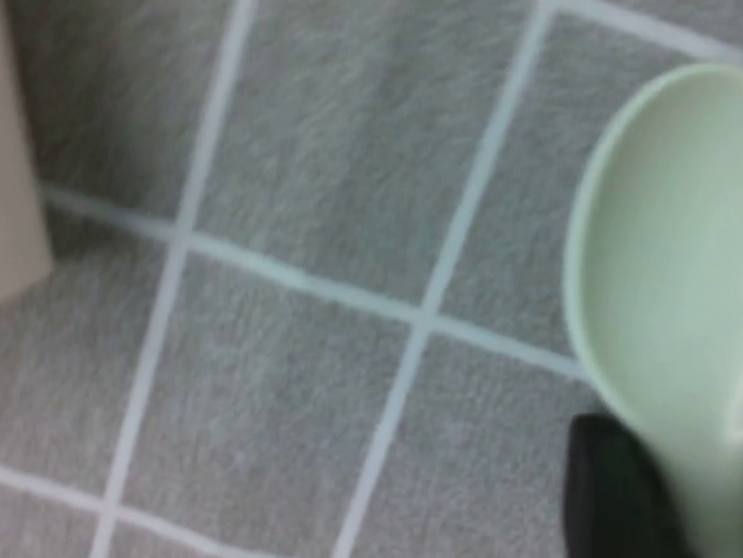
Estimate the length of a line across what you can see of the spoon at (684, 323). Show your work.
Actual size: about 6.0 cm
Edges: (684, 66), (684, 524)
Size in the image = 524 - 66 = 458 px
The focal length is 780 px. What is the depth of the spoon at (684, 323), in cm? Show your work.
Distance = focal length * actual size / size in the image = 780 * 6.0 / 458 = 10.2 cm
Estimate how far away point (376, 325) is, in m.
0.117
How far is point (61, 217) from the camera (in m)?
0.115
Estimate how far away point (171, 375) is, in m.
0.121
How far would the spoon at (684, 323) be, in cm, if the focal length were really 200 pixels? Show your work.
Distance = focal length * actual size / size in the image = 200 * 6.0 / 458 = 2.6 cm
